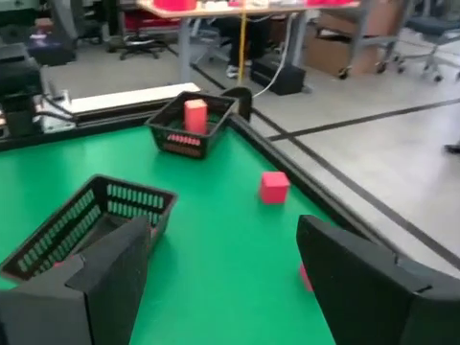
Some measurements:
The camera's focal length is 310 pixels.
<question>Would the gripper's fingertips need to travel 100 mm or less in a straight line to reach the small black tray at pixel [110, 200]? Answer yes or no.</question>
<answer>No</answer>
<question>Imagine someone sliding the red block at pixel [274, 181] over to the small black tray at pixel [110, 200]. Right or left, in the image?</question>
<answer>left</answer>
